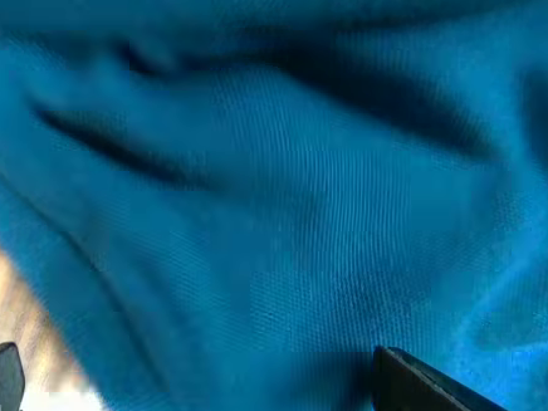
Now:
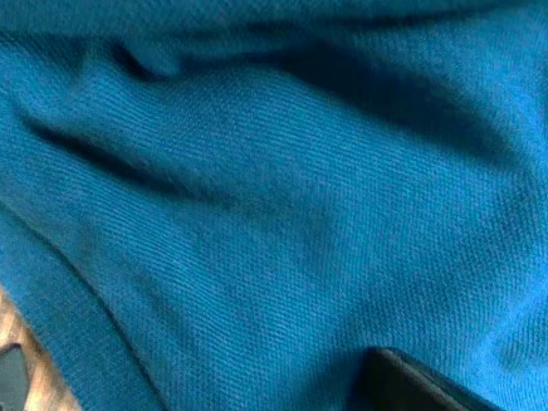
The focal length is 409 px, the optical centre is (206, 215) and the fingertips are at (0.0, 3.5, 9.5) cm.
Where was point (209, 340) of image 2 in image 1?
[204, 319]
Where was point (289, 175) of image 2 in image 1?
[280, 165]
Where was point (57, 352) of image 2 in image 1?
[63, 325]
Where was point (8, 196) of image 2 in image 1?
[21, 182]
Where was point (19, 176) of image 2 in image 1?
[32, 163]
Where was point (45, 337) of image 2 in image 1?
[52, 310]
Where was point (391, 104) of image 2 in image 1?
[372, 101]
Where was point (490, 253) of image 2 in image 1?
[468, 239]
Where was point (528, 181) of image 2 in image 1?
[501, 172]
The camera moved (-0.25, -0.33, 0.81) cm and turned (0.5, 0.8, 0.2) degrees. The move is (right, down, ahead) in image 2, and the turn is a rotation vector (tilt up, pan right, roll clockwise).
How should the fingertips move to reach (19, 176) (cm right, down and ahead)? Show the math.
In image 1: (32, 163)
Lens distortion: small
Corrected for the turn = (32, 163) rotated by (-0.5, -0.8, -0.2) degrees = (25, 167)
Parallax in y = 167 − 176 = -9 px, too small to triangulate
Estimated depth ≈ 8.2 cm
Right of the camera = (x − centre x) × depth / focal length = (19 − 206) × 8.2 / 409 = -3.7 cm
Down from the camera = (y − centre y) × depth / focal length = (176 − 215) × 8.2 / 409 = -0.8 cm
From the fingertips = (right, down, depth) − fingertips = (-3.7, -0.8, 8.2) − (0.0, 3.5, 9.5) = (-3.7, -4.3, -1.3) cm
Would the fingertips close on that exact spot? no
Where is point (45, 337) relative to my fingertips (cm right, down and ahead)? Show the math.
In image 1: (52, 310)
Lens distortion: small
Corrected for the turn = (52, 310) rotated by (-0.5, -0.8, -0.2) degrees = (45, 315)
Parallax in y = 315 − 337 = -22 px
Pixels from centre = 315 − 215 = 100 px
Depth = (focal length × move down − pixels from centre × move ahead) / parallax = (409 × (-0.33) − 100 × 0.81) / (-22) = (-134.97 − 81) / (-22) = -215.97 / (-22) = 9.8 cm
Right of the camera = (x − centre x) × depth / focal length = (45 − 206) × 9.8 / 409 = -3.9 cm
Down from the camera = (y − centre y) × depth / focal length = (337 − 215) × 9.8 / 409 = 2.9 cm
From the fingertips = (right, down, depth) − fingertips = (-3.9, 2.9, 9.8) − (0.0, 3.5, 9.5) = (-3.9, -0.6, 0.3) cm
Would the fingertips close on that exact spot? maybe
